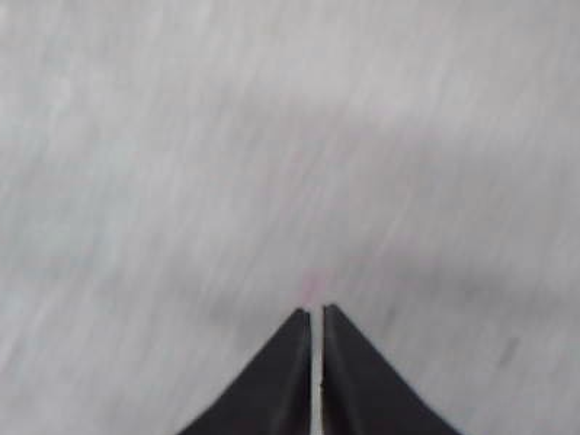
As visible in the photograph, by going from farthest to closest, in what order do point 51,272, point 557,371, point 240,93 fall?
point 240,93 > point 51,272 > point 557,371

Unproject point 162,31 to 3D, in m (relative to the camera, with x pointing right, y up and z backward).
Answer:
(-0.070, 0.101, -0.355)

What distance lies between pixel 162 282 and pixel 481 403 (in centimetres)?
15.0

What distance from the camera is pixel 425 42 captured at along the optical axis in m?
0.347

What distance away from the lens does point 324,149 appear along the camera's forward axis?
0.327m

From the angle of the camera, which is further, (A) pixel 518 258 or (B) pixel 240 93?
(B) pixel 240 93

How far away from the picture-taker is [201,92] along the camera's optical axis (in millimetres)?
341

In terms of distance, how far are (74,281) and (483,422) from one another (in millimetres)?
191

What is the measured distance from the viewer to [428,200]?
31.6cm

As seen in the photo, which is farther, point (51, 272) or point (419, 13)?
point (419, 13)

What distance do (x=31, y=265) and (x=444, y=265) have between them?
0.191 metres

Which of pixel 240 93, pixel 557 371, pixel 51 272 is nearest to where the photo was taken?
pixel 557 371

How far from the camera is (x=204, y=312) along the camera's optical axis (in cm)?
30.2

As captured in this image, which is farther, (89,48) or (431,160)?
(89,48)

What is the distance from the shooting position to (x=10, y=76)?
0.348 meters

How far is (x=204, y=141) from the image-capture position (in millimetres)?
331

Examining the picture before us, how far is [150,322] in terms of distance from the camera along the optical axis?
0.301 m

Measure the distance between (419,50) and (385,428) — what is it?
29.3cm

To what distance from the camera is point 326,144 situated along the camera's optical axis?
0.328m

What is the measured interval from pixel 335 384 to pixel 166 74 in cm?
27.6

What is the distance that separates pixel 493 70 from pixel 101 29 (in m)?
0.212

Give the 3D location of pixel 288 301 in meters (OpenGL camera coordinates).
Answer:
(-0.001, -0.038, -0.302)

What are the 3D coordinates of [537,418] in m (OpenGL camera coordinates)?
(0.104, -0.084, -0.281)
